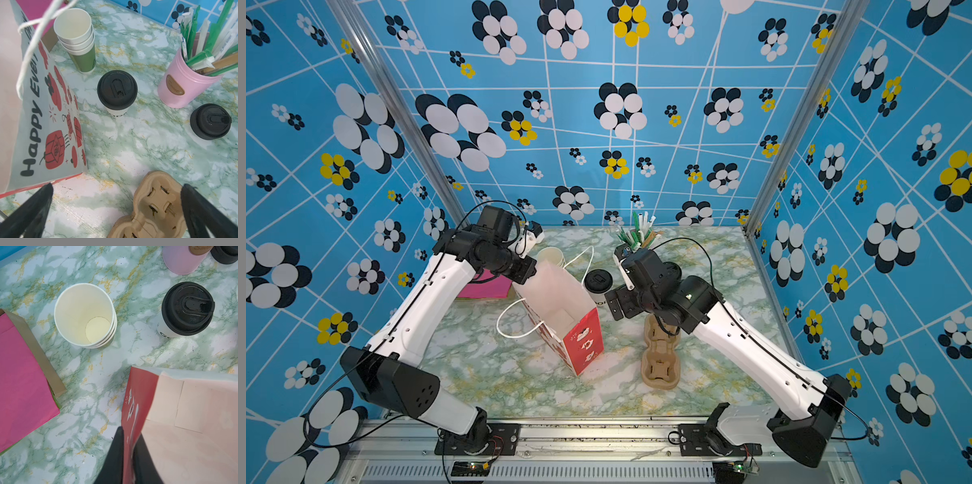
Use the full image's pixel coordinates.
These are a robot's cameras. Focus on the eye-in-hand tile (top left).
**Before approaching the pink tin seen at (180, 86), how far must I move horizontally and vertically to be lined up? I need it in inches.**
5.9 inches to the right, 0.4 inches up

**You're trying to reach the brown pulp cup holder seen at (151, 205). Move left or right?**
right

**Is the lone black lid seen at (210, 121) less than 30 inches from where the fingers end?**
yes

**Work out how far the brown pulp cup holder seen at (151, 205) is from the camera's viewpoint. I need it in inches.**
about 11.4 inches

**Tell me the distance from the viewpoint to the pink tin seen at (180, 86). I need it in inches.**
about 11.8 inches

